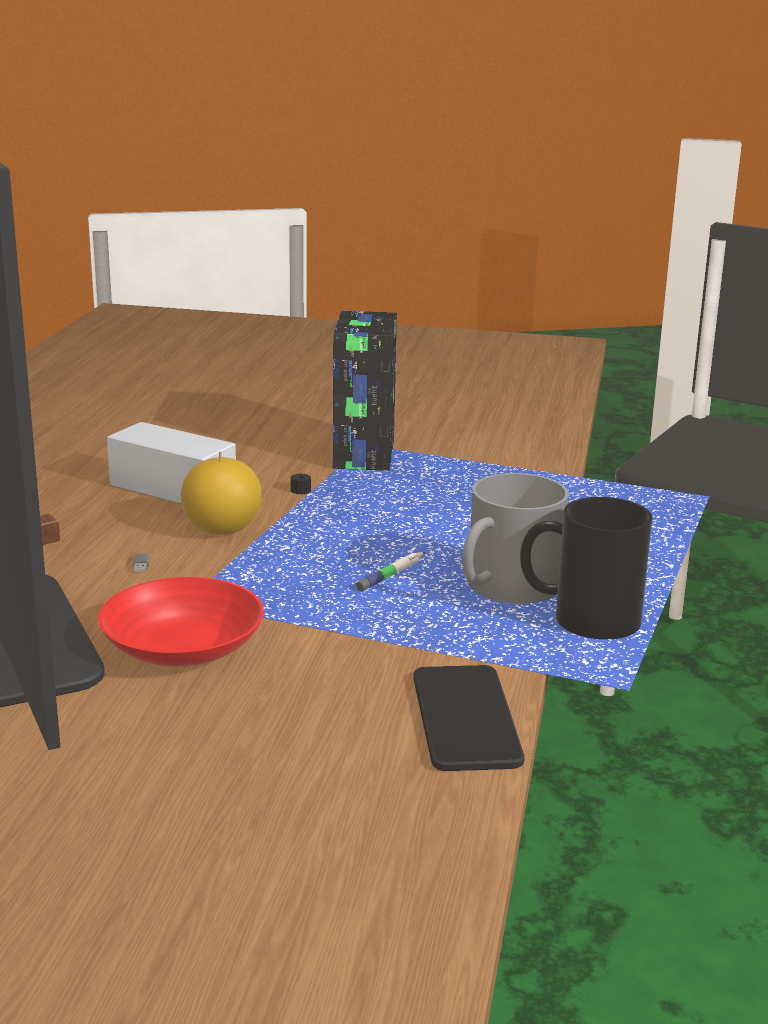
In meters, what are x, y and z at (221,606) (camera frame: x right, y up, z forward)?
(-0.147, -0.085, 1.225)

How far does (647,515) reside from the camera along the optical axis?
120.9 centimetres

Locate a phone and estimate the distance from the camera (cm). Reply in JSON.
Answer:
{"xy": [467, 719], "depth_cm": 107.0}

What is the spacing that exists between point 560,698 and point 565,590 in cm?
144.6

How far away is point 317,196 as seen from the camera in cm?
464.8

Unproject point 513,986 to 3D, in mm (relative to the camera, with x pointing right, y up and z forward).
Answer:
(182, -666, 1903)

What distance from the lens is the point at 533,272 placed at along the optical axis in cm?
494.3

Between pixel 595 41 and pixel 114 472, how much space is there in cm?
367.4

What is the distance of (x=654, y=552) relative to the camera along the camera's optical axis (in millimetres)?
1385

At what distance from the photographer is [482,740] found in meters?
1.04

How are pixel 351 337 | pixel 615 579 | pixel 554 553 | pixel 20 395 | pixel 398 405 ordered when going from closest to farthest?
pixel 20 395 → pixel 615 579 → pixel 554 553 → pixel 351 337 → pixel 398 405

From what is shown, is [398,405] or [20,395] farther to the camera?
[398,405]

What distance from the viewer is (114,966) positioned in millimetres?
821

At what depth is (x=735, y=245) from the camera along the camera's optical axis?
2609mm

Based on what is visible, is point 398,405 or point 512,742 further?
point 398,405

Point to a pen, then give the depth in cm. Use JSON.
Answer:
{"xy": [388, 571], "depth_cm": 131.2}

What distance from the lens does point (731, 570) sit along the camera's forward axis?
316.6cm

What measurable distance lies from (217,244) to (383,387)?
122.2 centimetres

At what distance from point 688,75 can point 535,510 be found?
398.8cm
